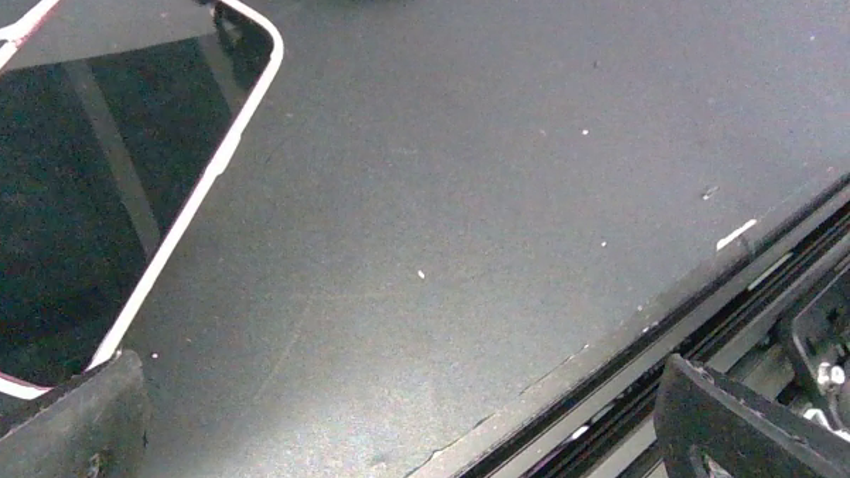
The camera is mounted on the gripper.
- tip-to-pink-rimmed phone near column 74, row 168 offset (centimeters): 10.4 to the left, 0.5 up, 8.8 forward
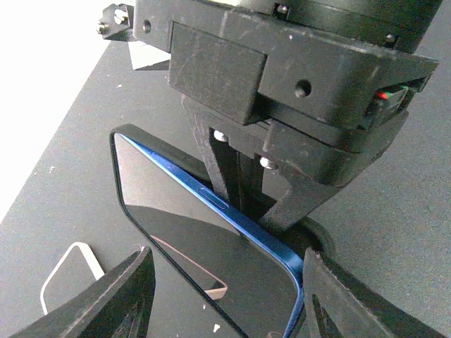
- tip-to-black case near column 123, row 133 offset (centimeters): 5.9 to the left, 2.3 up, 7.6 forward
